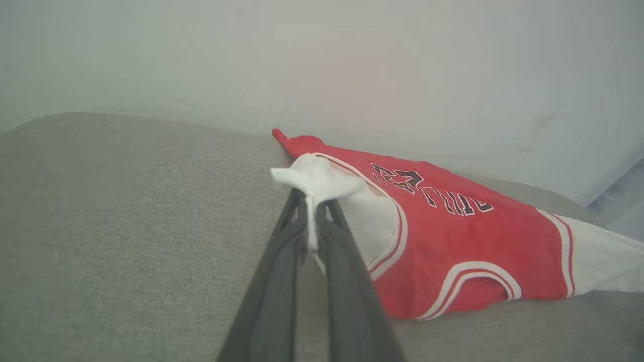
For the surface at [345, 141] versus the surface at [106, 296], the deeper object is the surface at [345, 141].
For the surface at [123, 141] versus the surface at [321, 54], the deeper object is the surface at [321, 54].
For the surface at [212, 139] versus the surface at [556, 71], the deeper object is the surface at [556, 71].
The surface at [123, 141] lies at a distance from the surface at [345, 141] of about 18.5 in.
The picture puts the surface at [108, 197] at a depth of 9.7 in.
